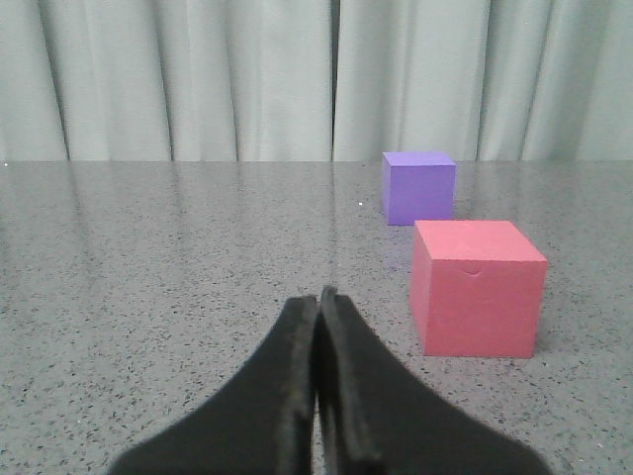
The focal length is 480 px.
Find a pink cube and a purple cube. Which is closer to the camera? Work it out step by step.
Pink cube: pixel (476, 287), depth ≈ 26.1 cm
Purple cube: pixel (417, 187), depth ≈ 45.5 cm
Compare the depths: 26.1 < 45.5
Answer: pink cube
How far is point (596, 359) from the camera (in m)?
0.271
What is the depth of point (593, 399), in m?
0.242
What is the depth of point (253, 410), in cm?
6.9
